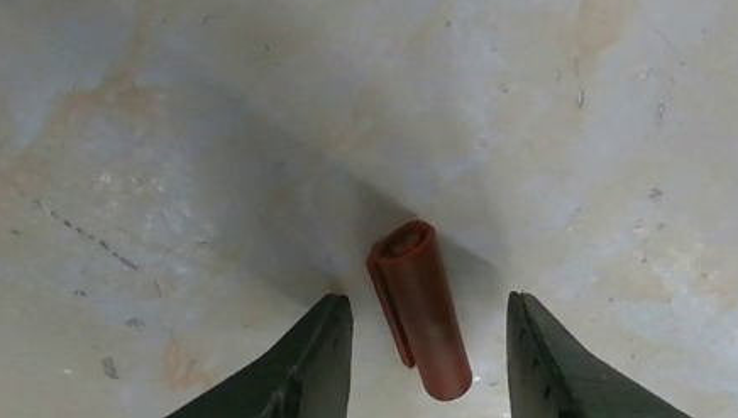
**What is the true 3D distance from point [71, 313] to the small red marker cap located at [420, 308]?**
They're about 0.068 m apart.

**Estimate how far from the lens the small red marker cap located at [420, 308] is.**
Maybe 0.142 m.

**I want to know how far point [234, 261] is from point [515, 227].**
I'd say 0.056 m.

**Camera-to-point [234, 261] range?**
About 0.144 m.

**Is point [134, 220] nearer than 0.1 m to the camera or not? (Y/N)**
N

